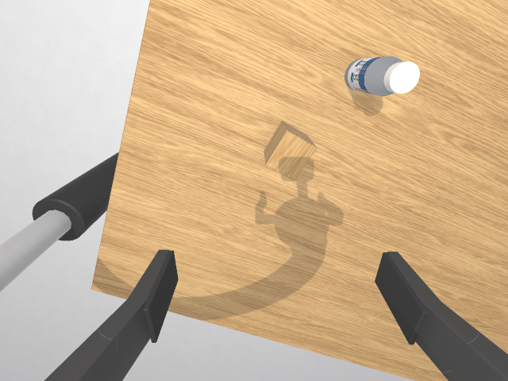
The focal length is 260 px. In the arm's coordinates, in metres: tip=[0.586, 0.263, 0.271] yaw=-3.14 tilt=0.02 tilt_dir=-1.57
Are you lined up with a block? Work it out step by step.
Block: pixel (288, 151)
Spot straight below the gripper: (260, 118)
Error right in the image ≈ 0.038 m
Error up in the image ≈ -0.030 m
Image right, in the arm's axes = (cos(yaw), sin(yaw)) = (cos(-3.14), sin(-3.14)) = (-1.000, -0.002)
Image up, in the arm's axes = (-sin(yaw), cos(yaw)) = (0.002, -1.000)
Move = error right × image right + error up × image up = 0.038 × (-1.000, -0.002) + (-0.030) × (0.002, -1.000) = (-0.038, 0.030) m
Target = tip + move = (0.586, 0.263) + (-0.038, 0.030) = (0.548, 0.293) m
Length of the move = √((-0.038)² + 0.030²) = 0.048 m
Lined up (within 0.02 m)? 0.048 ≥ 0.02, so no
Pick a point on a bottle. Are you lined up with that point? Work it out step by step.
Bottle: pixel (382, 75)
Spot straight below the gripper: (260, 118)
Error right in the image ≈ 0.128 m
Error up in the image ≈ 0.066 m
Image right, in the arm's axes = (cos(yaw), sin(yaw)) = (cos(-3.14), sin(-3.14)) = (-1.000, -0.002)
Image up, in the arm's axes = (-sin(yaw), cos(yaw)) = (0.002, -1.000)
Move = error right × image right + error up × image up = 0.128 × (-1.000, -0.002) + 0.066 × (0.002, -1.000) = (-0.128, -0.066) m
Target = tip + move = (0.586, 0.263) + (-0.128, -0.066) = (0.458, 0.197) m
Length of the move = √((-0.128)² + (-0.066)²) = 0.144 m
Lined up (within 0.02 m)? 0.144 ≥ 0.02, so no
